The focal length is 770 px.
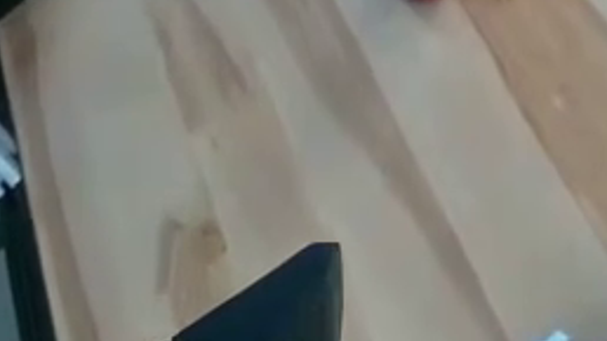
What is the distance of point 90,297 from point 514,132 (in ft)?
0.679

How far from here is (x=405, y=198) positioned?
0.291 m

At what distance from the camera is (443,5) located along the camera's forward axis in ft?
1.007

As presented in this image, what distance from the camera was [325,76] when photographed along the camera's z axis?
13.00 inches

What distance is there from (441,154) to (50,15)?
262 millimetres

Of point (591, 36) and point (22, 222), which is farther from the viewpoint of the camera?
point (22, 222)

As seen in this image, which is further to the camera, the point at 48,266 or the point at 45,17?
the point at 45,17

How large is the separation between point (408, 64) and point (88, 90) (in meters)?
0.182

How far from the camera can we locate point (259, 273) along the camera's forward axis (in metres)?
0.319

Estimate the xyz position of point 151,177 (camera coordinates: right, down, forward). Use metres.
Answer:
(-0.067, 0.003, 0.369)

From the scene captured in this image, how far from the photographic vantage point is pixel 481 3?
0.297 m

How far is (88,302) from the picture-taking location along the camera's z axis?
1.205 ft

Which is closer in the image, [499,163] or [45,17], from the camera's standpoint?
[499,163]

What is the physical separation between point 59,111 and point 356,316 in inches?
8.31

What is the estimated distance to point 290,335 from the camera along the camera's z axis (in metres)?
0.079

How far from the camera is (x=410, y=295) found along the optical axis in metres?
0.278

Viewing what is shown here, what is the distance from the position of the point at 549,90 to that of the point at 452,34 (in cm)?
4.9

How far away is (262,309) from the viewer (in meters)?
0.085

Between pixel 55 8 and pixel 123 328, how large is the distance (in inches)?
7.67

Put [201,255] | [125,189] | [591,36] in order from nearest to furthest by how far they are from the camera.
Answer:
[591,36]
[201,255]
[125,189]

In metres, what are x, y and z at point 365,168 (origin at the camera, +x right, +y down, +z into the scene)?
(0.026, -0.001, 0.305)

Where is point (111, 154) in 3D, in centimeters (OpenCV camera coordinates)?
(-8.9, -0.8, 38.8)

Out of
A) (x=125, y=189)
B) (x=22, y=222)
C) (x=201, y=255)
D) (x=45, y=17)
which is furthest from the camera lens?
(x=45, y=17)
